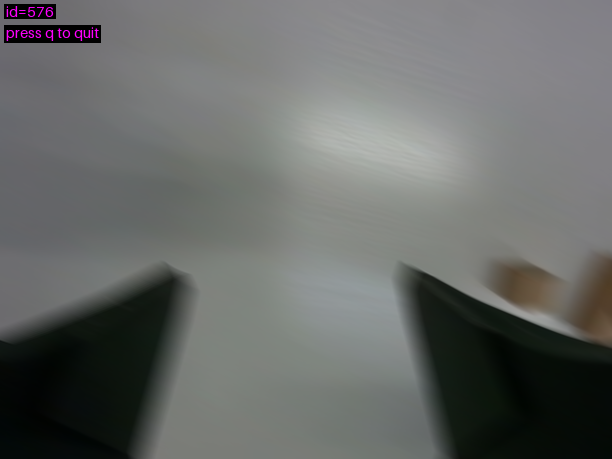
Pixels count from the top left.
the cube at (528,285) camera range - 30.5 cm
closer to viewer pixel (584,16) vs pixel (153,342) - Pixel (153,342)
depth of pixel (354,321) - 31.7 cm
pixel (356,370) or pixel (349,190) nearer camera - Pixel (349,190)
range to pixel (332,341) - 31.9 cm
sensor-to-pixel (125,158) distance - 24.1 cm
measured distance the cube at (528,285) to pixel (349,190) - 17.0 cm
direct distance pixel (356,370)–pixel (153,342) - 24.9 cm
